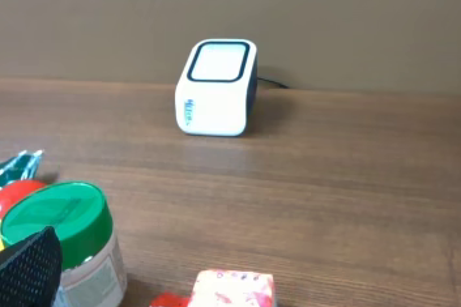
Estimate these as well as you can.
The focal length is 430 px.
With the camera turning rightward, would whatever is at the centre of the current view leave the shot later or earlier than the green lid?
later
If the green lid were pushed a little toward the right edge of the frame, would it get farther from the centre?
no
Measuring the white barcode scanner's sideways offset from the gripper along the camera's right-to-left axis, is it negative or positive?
positive
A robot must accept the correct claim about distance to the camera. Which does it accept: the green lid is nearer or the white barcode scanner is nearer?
the green lid is nearer
